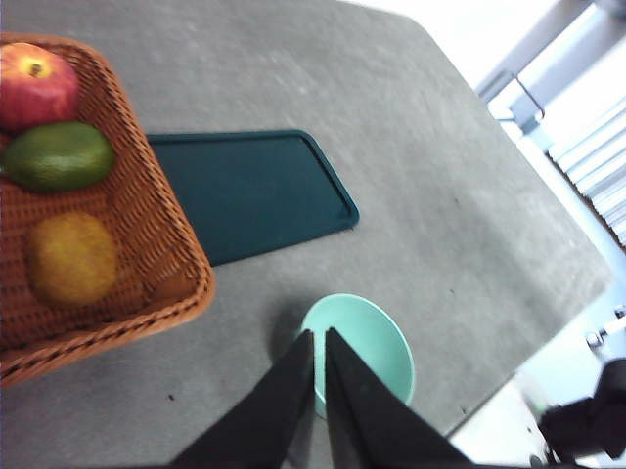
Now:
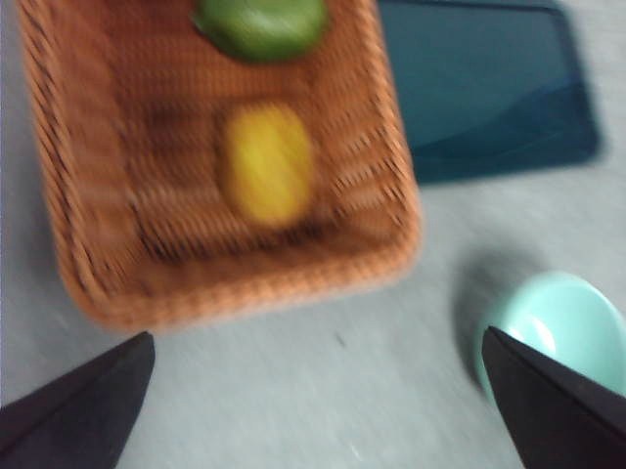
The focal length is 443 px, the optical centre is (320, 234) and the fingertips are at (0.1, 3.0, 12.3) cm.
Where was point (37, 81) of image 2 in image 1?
out of view
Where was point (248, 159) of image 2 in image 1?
[51, 251]
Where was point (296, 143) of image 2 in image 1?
[96, 234]
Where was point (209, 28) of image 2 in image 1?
[11, 172]
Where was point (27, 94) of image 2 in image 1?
out of view
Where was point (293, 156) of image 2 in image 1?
[94, 245]
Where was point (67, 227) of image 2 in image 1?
out of view
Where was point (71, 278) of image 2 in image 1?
out of view
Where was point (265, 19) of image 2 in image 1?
[60, 159]
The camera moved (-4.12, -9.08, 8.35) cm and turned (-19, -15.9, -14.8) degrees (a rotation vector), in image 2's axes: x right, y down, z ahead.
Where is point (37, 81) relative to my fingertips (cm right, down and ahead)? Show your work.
Match in image 1: out of view, so can't triangulate
Depth by eye ≈ 21.5 cm
Right of the camera = (x - centre x) · depth / focal length = (37 - 320) · 21.5 / 443 = -13.7 cm
Down from the camera = (y - centre y) · depth / focal length = (81 - 234) · 21.5 / 443 = -7.4 cm
From the fingertips = (right, down, depth) - fingertips = (-13.7, -7.4, 21.5) - (0.1, 3.0, 12.3) = (-13.8, -10.4, 9.2) cm
If I closed now, would that point be between the fingertips? no
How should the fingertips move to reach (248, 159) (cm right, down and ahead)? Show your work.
Match in image 1: (51, 251)
Lens distortion: small
Corrected for the turn = (51, 251) rotated by (19, 15.9, 14.8) degrees = (209, 56)
Disparity in y = 56 - 159 = -103 px
Pixels from centre = 56 - 234 = -178 px
Depth = (focal length · move down - pixels from centre · move ahead) / disparity = (443 · (-9.08) - (-178) · 8.35) / (-103) = (-4022.44 - (-1486.3)) / (-103) = -2536.14 / (-103) = 24.6 cm
Right of the camera = (x - centre x) · depth / focal length = (248 - 320) · 24.6 / 443 = -4.0 cm
Down from the camera = (y - centre y) · depth / focal length = (159 - 234) · 24.6 / 443 = -4.2 cm
From the fingertips = (right, down, depth) - fingertips = (-4.0, -4.2, 24.6) - (0.1, 3.0, 12.3) = (-4.1, -7.2, 12.3) cm
If I closed now, would that point be between the fingertips? no
